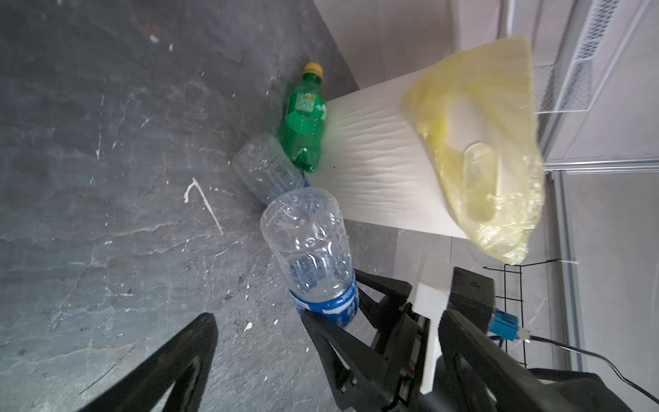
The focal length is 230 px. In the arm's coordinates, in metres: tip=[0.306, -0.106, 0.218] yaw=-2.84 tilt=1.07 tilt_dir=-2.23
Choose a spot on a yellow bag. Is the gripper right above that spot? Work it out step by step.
Yellow bag: at (470, 105)
Spot straight below the gripper: (134, 265)
Offset right in the image ≈ 0.203 m
Offset up in the image ≈ 0.148 m
Image right, in the arm's axes = (cos(yaw), sin(yaw)) = (cos(-2.84), sin(-2.84)) = (-0.955, -0.297)
Image up, in the arm's axes = (-sin(yaw), cos(yaw)) = (0.297, -0.955)
Move = offset right × image right + offset up × image up = 0.203 × (-0.955, -0.297) + 0.148 × (0.297, -0.955) = (-0.150, -0.202) m
New position = tip + move = (0.306, -0.106) + (-0.150, -0.202) = (0.156, -0.308) m
Distance to move = √((-0.150)² + (-0.202)²) = 0.252 m
Lined up (within 0.02 m)? 0.252 ≥ 0.02, so no
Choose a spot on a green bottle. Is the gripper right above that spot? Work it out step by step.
Green bottle: at (307, 109)
Spot straight below the gripper: (134, 265)
Offset right in the image ≈ 0.171 m
Offset up in the image ≈ 0.178 m
Image right, in the arm's axes = (cos(yaw), sin(yaw)) = (cos(-2.84), sin(-2.84)) = (-0.955, -0.297)
Image up, in the arm's axes = (-sin(yaw), cos(yaw)) = (0.297, -0.955)
Move = offset right × image right + offset up × image up = 0.171 × (-0.955, -0.297) + 0.178 × (0.297, -0.955) = (-0.110, -0.221) m
New position = tip + move = (0.306, -0.106) + (-0.110, -0.221) = (0.196, -0.327) m
Distance to move = √((-0.110)² + (-0.221)²) = 0.247 m
Lined up (within 0.02 m)? 0.247 ≥ 0.02, so no
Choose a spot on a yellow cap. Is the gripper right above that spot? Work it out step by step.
Yellow cap: at (312, 67)
Spot straight below the gripper: (134, 265)
Offset right in the image ≈ 0.198 m
Offset up in the image ≈ 0.254 m
Image right, in the arm's axes = (cos(yaw), sin(yaw)) = (cos(-2.84), sin(-2.84)) = (-0.955, -0.297)
Image up, in the arm's axes = (-sin(yaw), cos(yaw)) = (0.297, -0.955)
Move = offset right × image right + offset up × image up = 0.198 × (-0.955, -0.297) + 0.254 × (0.297, -0.955) = (-0.114, -0.301) m
New position = tip + move = (0.306, -0.106) + (-0.114, -0.301) = (0.192, -0.407) m
Distance to move = √((-0.114)² + (-0.301)²) = 0.322 m
Lined up (within 0.02 m)? 0.322 ≥ 0.02, so no
